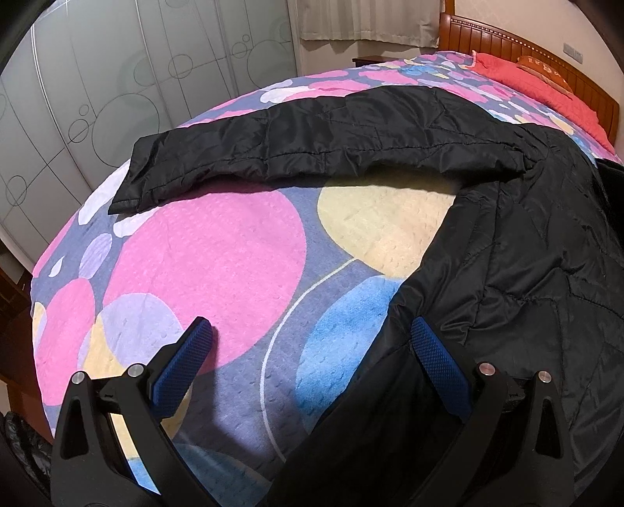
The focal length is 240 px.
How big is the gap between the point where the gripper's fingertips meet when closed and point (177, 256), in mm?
91

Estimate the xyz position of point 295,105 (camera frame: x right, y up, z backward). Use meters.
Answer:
(-0.020, 0.156, -0.219)

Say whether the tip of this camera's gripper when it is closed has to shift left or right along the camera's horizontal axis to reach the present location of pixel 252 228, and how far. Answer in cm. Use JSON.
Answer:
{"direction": "left", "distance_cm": 3.7}

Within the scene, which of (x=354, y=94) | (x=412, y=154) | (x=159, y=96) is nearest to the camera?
(x=412, y=154)

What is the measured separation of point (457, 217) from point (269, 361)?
131 mm

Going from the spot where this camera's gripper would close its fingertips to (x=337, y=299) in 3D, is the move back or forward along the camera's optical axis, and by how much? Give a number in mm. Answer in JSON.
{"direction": "back", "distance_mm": 20}

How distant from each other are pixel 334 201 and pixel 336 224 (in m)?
0.020

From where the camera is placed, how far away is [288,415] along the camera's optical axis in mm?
81

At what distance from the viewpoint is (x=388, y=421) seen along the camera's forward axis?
0.075 metres

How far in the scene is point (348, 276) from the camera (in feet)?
0.385

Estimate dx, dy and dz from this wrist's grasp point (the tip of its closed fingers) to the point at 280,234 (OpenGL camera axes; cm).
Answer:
(-1.9, 4.5, -0.6)

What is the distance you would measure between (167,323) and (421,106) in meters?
0.262

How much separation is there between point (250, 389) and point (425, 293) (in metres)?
0.090

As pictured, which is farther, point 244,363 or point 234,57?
point 234,57

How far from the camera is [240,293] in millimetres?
116

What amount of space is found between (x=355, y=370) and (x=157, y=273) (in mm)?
126

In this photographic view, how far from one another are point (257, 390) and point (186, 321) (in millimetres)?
52

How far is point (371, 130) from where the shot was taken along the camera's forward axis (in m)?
0.174

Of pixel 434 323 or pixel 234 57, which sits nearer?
pixel 434 323

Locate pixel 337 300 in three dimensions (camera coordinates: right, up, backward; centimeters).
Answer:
(1.1, -2.3, -11.0)

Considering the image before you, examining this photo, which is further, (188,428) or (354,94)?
(354,94)

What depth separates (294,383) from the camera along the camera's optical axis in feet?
0.291

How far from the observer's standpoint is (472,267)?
4.18 inches

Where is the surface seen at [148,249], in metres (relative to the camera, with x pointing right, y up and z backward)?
(-0.117, 0.002, -0.140)

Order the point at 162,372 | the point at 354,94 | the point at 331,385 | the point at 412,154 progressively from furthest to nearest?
the point at 354,94 > the point at 412,154 > the point at 331,385 > the point at 162,372

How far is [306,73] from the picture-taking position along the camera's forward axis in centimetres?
183.3

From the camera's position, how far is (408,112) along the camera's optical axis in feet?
0.590
